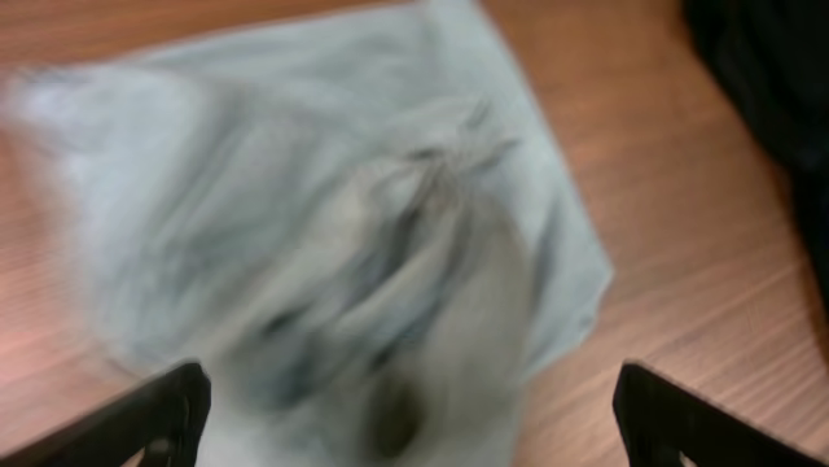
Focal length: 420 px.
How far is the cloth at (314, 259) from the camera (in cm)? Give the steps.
Actual size ≈ 24.7 cm
Opposite edges: (90, 306), (580, 204)
Size in the image = sqrt((580 - 90)^2 + (306 - 204)^2) = 501 px
Distance from the camera = focal length * actual size / size in the image = 420 * 24.7 / 501 = 20.7 cm
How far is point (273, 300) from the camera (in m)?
0.190
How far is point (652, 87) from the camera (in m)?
0.279
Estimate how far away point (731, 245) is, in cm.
28.2
